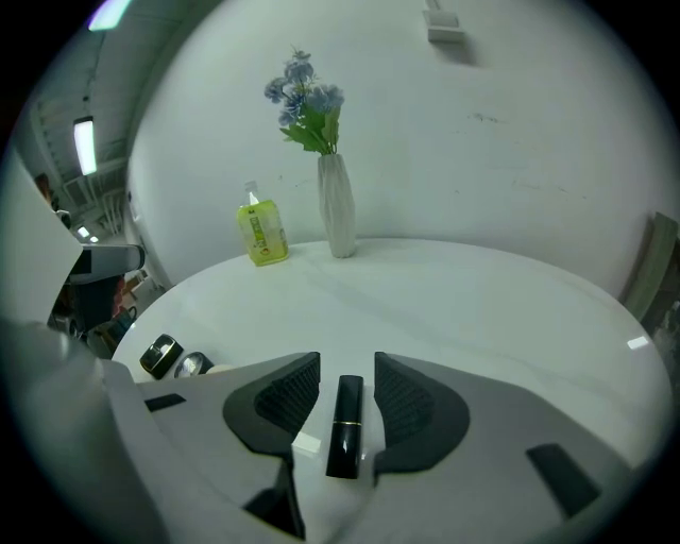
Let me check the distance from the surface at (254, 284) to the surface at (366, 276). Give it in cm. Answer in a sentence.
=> That's roughly 23.0 centimetres.
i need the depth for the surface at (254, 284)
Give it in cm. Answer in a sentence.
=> The camera is 31.4 centimetres from the surface at (254, 284).
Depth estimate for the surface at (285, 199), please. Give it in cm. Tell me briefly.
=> Somewhere near 49.7 centimetres.
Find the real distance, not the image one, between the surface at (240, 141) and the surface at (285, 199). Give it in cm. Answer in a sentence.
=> They're about 30.3 centimetres apart.
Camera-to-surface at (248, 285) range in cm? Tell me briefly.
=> 31.4 centimetres, roughly.
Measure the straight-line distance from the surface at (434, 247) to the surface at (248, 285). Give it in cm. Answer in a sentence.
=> They're about 43.3 centimetres apart.
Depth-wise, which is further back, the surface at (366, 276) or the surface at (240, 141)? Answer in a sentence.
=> The surface at (240, 141) lies farther out.
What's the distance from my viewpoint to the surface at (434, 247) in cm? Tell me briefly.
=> 36.1 centimetres, roughly.
